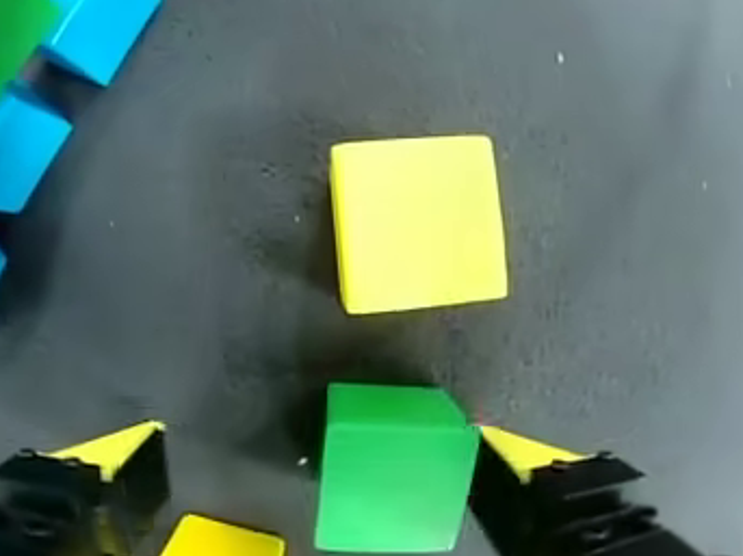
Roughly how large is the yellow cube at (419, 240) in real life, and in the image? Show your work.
Real size ≈ 3.0 cm
Opposite edges: (410, 139), (426, 307)
Apparent size = √((426 − 410)² + (307 − 139)²) = 169 px
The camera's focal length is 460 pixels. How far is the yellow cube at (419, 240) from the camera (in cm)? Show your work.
Distance = focal length × real size / apparent size = 460 × 3.0 / 169 = 8.2 cm
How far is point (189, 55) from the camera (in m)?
0.11
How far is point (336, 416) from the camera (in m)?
0.08
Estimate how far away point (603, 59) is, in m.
0.10
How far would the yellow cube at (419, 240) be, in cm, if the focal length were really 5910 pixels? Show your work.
Distance = focal length × real size / apparent size = 5910 × 3.0 / 169 = 104.9 cm
